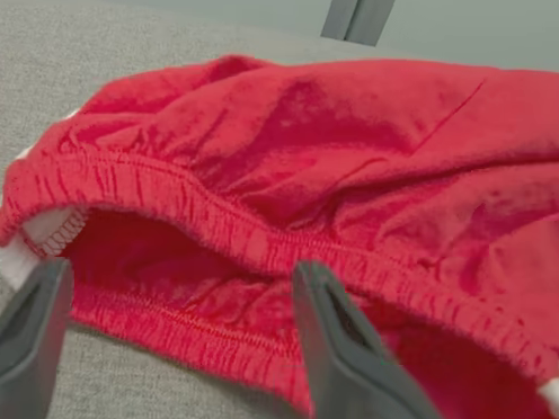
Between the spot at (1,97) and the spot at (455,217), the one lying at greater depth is the spot at (1,97).
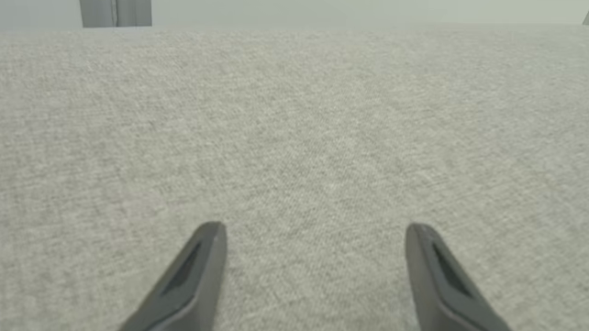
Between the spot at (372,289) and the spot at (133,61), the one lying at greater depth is the spot at (133,61).
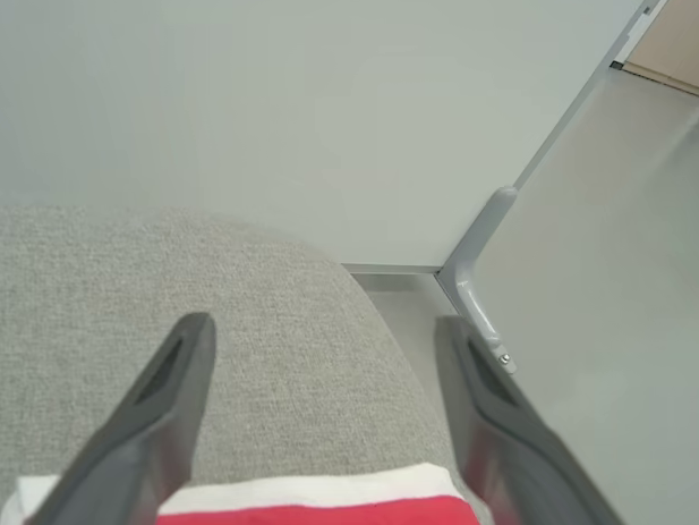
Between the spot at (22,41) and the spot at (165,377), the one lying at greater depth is the spot at (22,41).
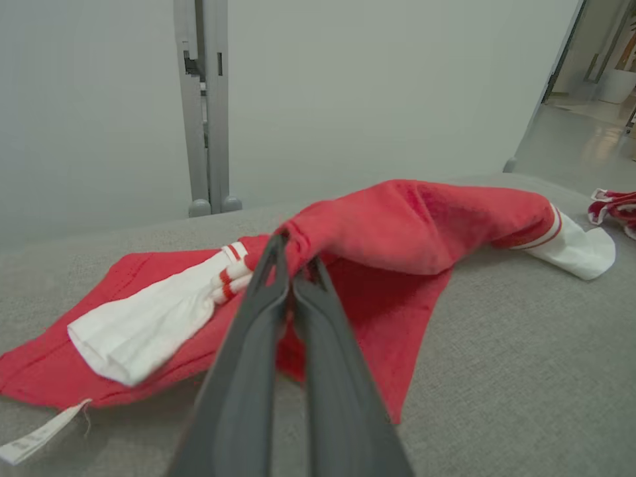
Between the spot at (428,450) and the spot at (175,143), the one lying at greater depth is the spot at (175,143).
